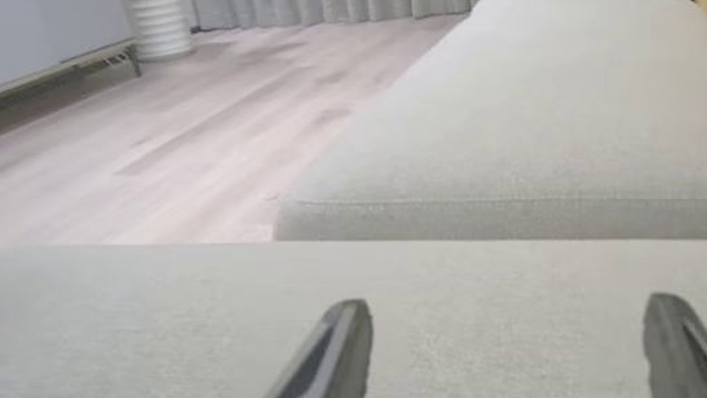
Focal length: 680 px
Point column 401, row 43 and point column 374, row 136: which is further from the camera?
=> Point column 401, row 43
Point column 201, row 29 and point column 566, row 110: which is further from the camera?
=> Point column 201, row 29
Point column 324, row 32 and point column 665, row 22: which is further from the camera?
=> Point column 324, row 32
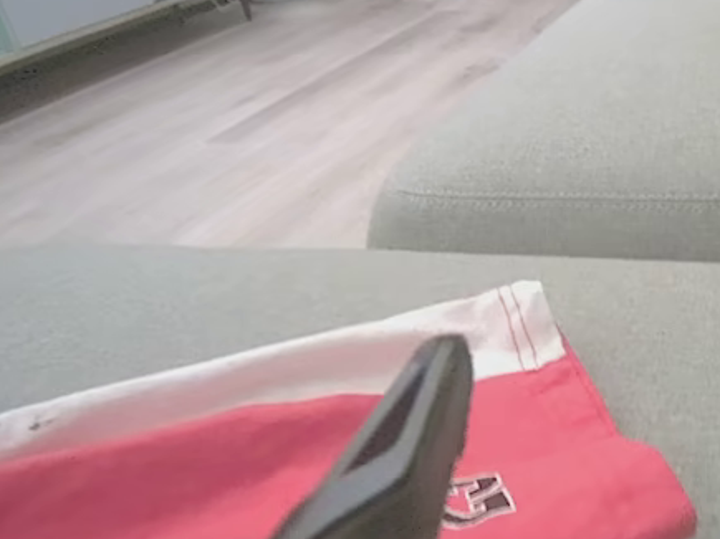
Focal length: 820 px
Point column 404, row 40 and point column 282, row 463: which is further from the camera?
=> Point column 404, row 40
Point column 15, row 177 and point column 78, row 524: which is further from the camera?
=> Point column 15, row 177
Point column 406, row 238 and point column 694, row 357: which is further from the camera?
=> Point column 406, row 238
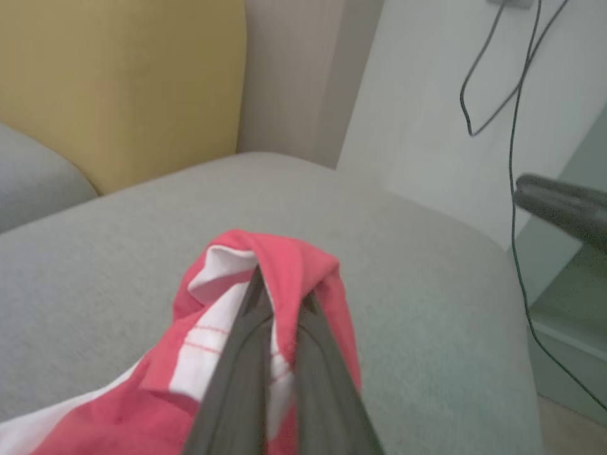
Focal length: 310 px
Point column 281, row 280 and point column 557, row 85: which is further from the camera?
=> Point column 557, row 85
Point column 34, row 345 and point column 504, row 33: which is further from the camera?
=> Point column 504, row 33
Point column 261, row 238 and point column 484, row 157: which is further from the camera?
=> Point column 484, row 157
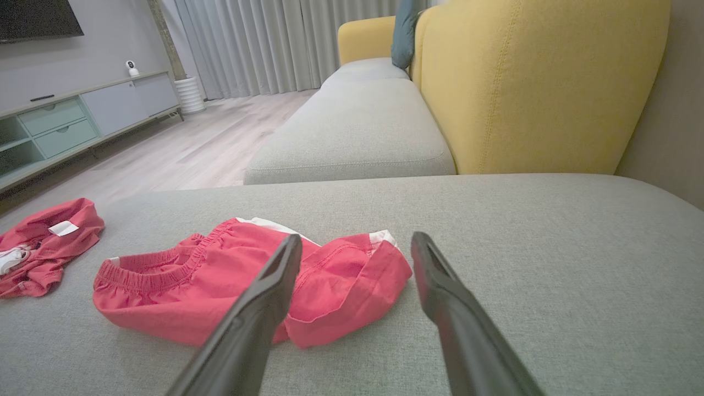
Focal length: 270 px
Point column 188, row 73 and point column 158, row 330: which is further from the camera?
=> Point column 188, row 73
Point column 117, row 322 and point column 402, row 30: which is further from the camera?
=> Point column 402, row 30
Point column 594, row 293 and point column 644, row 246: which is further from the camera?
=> Point column 644, row 246
